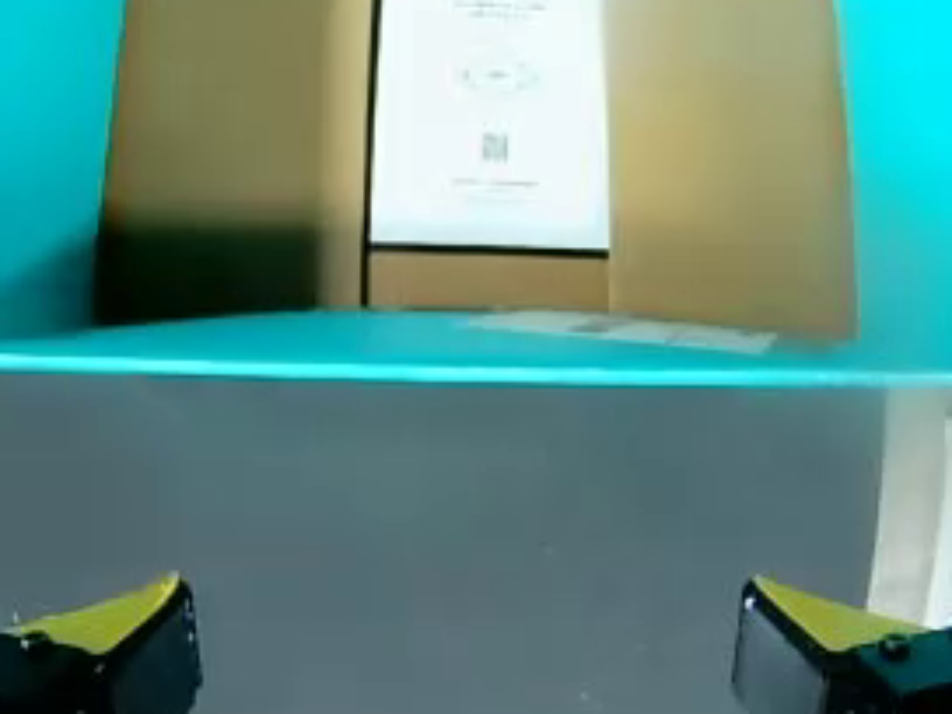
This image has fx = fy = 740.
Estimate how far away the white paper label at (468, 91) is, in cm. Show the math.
Actual span: about 11.2 cm
Opposite edges: (377, 89), (604, 96)
Apparent span = sqrt((604 - 377)^2 + (96 - 89)^2) = 227 px
Depth = focal length * actual span / apparent span = 740 * 11.2 / 227 = 36.5 cm
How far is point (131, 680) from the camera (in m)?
0.08
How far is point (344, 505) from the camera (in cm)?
35.0
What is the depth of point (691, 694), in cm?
35.5
